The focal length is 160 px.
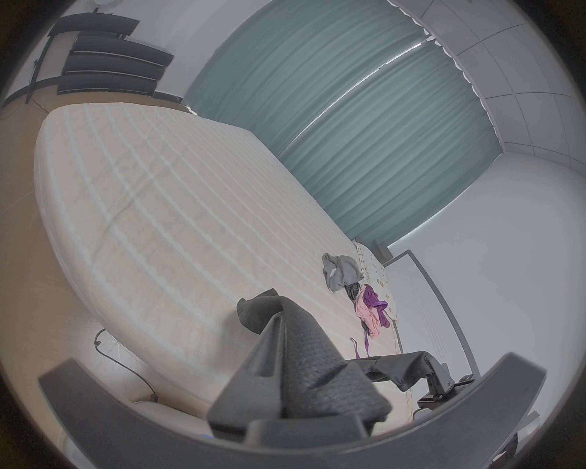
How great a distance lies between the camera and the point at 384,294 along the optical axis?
1023 mm

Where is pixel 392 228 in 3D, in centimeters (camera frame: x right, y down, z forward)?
(123.2, -6.9, 174.2)

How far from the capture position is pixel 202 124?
669 millimetres

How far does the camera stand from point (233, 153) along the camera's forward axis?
73.5cm

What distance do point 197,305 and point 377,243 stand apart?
2.05 metres

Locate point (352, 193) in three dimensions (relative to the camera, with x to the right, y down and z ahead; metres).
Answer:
(0.668, -0.453, 1.665)

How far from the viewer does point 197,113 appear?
1562mm

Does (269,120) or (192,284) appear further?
(269,120)

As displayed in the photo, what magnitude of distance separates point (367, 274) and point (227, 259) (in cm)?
109.2

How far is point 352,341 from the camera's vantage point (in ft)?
1.75

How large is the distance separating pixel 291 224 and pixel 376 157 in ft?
4.42

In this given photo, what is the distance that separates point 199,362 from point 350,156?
182.1 centimetres

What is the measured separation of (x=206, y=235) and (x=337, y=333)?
0.53 m

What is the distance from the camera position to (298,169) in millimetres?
1667

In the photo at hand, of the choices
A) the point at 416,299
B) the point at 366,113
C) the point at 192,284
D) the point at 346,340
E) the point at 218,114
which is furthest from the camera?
the point at 218,114

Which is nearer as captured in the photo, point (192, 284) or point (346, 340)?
point (192, 284)

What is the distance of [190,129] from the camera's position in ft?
1.82

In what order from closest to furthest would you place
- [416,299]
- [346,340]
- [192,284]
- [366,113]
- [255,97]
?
[192,284] < [346,340] < [416,299] < [366,113] < [255,97]

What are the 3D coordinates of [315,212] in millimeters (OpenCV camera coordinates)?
(173, -163, 1182)

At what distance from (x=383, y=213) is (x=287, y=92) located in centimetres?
171.4

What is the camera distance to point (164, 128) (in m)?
0.42

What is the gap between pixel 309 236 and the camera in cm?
82.1

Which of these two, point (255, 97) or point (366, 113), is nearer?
point (366, 113)
